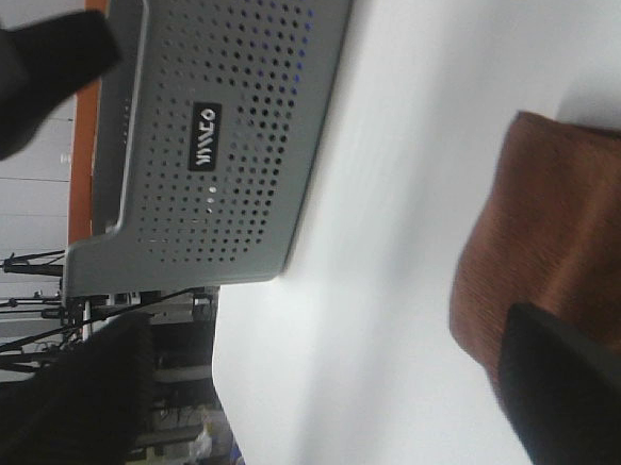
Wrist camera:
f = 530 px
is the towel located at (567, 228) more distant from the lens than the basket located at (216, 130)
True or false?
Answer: false
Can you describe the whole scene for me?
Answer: A pale tabletop holds a grey perforated basket and a brown piece of cloth, seen from a tilted angle. Dark, blurry gripper parts show at the edges of the picture. Beyond the table's edge, a dim and cluttered background is visible.
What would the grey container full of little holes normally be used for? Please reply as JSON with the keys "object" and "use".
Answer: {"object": "perforated grey basket", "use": "storing and organizing household items"}
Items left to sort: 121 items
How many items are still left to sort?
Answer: There are 121 items left to sort.
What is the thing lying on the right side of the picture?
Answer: It is a piece of brown, soft-looking fabric, like a folded cloth.
